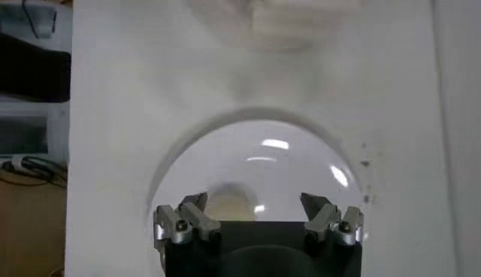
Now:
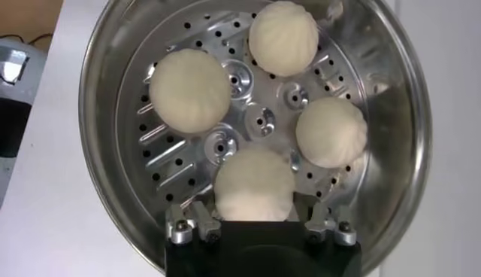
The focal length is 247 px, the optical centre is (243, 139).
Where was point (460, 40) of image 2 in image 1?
out of view
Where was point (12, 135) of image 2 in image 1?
[60, 79]
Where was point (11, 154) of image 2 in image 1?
[62, 99]
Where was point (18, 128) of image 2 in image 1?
[63, 73]
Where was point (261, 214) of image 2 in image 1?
out of view
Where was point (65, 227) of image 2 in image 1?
[126, 67]
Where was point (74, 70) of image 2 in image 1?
out of view
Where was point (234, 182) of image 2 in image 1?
out of view
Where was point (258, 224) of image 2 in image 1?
on the gripper
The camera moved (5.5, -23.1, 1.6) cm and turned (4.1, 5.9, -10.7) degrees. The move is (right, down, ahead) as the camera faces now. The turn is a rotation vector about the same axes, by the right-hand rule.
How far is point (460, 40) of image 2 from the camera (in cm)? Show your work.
In image 1: out of view, so can't triangulate
Estimated depth ≈ 39.0 cm
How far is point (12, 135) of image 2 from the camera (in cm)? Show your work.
In image 1: (60, 79)
Lens distortion: small
Without the rotation = (60, 79) rotated by (-4.1, -5.9, 10.7) degrees = (36, 56)
Shift in y = 56 - 135 = -79 px
Pixels from centre = 56 - 139 = -83 px
Depth = (focal length × move down - pixels from centre × move ahead) / shift = (247 × (-23.1) - (-83) × 1.6) / (-79) = (-5705.7 - (-132.8)) / (-79) = -5572.9 / (-79) = 70.5 cm
